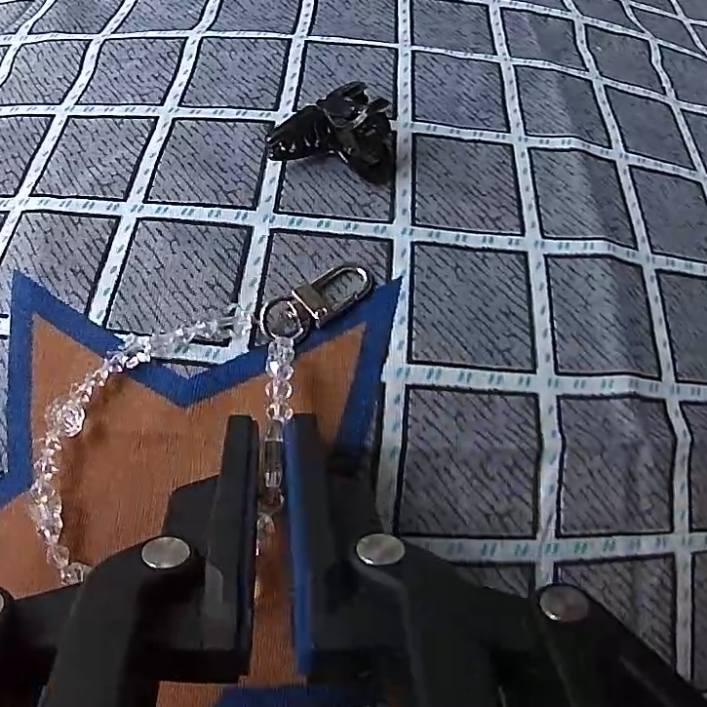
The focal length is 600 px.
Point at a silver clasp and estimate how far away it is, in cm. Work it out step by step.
Location: (305, 307)
Opposite edges: (264, 331), (372, 274)
Size in the image = √((372 − 264)² + (331 − 274)²) = 122 px
True size ≈ 3.3 cm
Depth = focal length × true size / size in the image = 600 × 3.3 / 122 = 16.2 cm
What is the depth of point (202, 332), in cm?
15.2
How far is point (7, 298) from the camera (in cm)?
16.0
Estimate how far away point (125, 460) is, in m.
0.135
